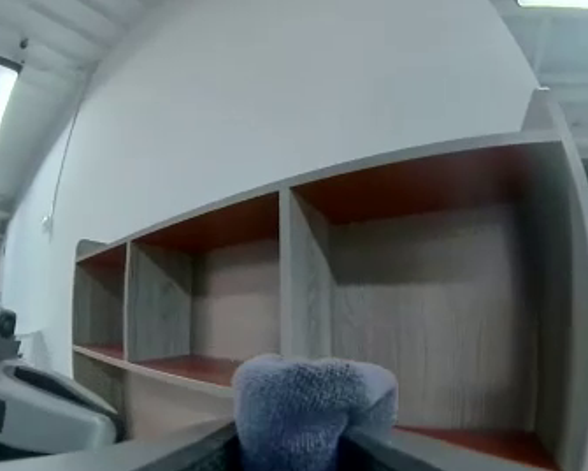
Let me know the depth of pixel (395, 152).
Around 0.222 m.
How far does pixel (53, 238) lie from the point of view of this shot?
Around 1.173 m.
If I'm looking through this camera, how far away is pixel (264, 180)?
Around 0.483 m.
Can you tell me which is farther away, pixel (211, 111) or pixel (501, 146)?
Pixel (211, 111).
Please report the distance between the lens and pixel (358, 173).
Around 0.240 m.
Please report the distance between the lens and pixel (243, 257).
Around 0.452 m.
